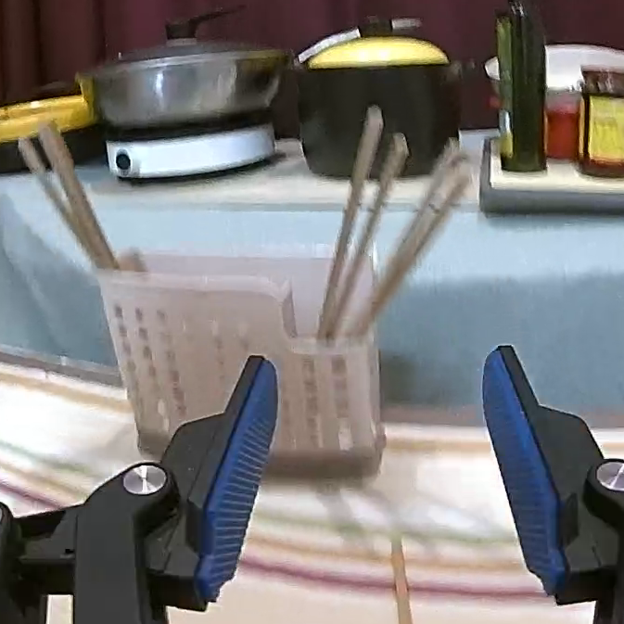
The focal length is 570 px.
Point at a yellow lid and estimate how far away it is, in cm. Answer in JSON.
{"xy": [374, 48], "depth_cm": 67.5}
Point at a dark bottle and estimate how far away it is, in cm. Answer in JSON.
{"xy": [518, 28], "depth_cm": 61.4}
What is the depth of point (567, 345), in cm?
51.9
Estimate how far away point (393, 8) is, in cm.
100.1
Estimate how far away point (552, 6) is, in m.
0.939
